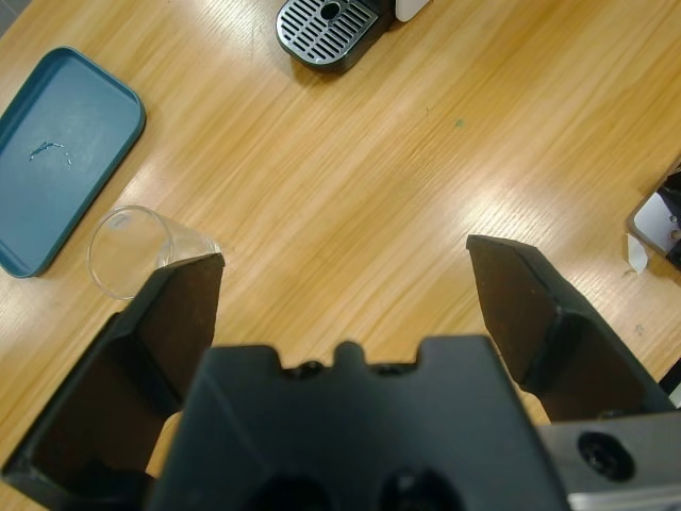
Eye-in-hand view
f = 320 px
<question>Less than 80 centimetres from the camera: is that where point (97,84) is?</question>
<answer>Yes.</answer>
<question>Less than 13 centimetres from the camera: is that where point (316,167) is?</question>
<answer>No.</answer>
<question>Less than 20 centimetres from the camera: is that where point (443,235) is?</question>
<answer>No.</answer>
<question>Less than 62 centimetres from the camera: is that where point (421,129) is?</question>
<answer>Yes.</answer>
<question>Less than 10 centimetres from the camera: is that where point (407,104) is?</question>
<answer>No.</answer>
